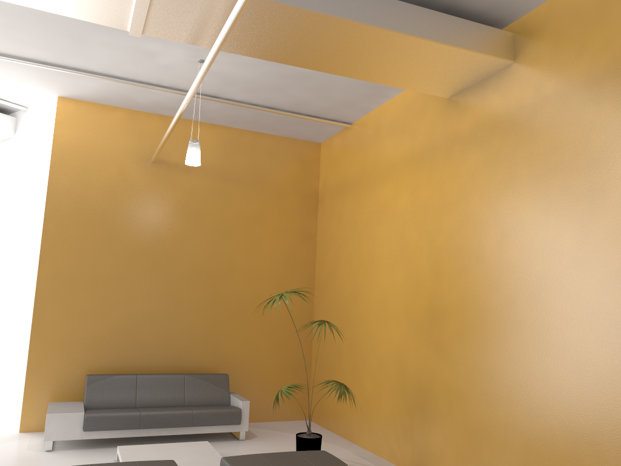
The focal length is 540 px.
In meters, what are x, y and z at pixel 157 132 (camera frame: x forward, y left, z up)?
(7.99, 2.27, 1.49)

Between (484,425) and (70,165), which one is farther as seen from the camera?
(70,165)

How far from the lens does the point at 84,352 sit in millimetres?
7269

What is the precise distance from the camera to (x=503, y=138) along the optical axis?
5064 mm

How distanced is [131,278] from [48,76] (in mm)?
2856

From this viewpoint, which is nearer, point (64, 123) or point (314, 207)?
point (64, 123)

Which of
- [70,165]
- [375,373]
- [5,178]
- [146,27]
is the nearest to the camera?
[146,27]

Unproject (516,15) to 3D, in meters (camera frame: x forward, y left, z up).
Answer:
(4.98, -1.90, 2.01)

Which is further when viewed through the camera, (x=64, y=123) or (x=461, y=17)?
(x=64, y=123)

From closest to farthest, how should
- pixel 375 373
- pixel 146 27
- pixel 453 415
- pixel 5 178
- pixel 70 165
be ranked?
pixel 146 27, pixel 453 415, pixel 375 373, pixel 70 165, pixel 5 178

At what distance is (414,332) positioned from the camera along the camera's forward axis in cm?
608

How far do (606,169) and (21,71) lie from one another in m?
6.61

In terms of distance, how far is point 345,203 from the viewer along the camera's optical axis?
800 centimetres

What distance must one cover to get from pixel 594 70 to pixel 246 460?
4272 millimetres

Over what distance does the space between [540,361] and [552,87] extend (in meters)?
2.30

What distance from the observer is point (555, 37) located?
4600mm

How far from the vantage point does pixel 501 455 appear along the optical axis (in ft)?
15.4

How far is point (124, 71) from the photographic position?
6591 mm

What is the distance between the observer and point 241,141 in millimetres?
8503

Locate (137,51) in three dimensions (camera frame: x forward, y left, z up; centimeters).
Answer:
(604, 195, 203)

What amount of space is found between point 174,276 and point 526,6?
562 centimetres

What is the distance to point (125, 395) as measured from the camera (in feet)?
22.9

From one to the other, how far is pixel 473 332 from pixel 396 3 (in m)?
3.08
